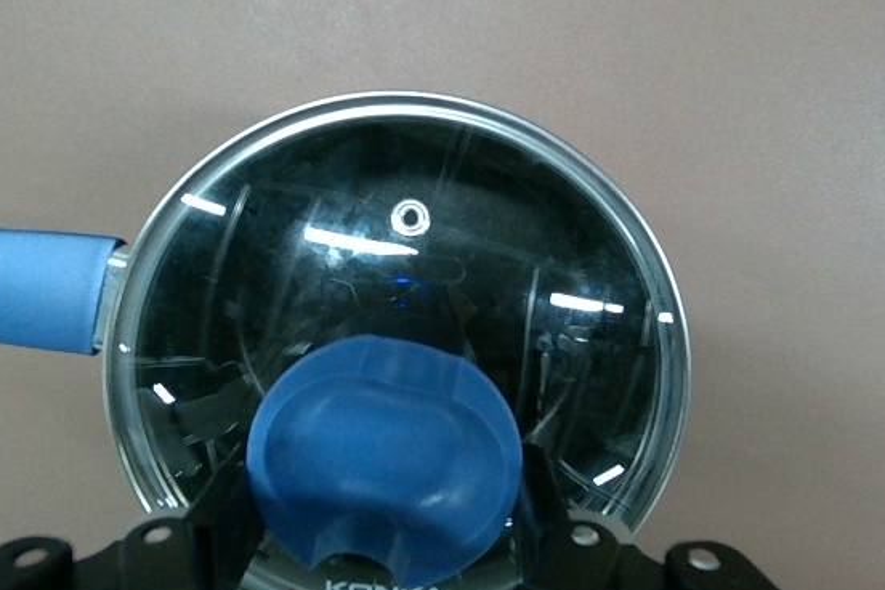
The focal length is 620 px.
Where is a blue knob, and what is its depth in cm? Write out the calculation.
Pixel: (388, 446)
Edges: (251, 431), (519, 488)
Span in pixels = sqrt((519 - 251)**2 + (488 - 431)**2) = 274 px
Real span ~ 5.9 cm
Depth = focal length * real span / span in pixels = 620 * 5.9 / 274 = 13.4 cm
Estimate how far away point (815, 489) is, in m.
0.282
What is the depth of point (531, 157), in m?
0.174
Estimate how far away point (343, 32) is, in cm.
25.7
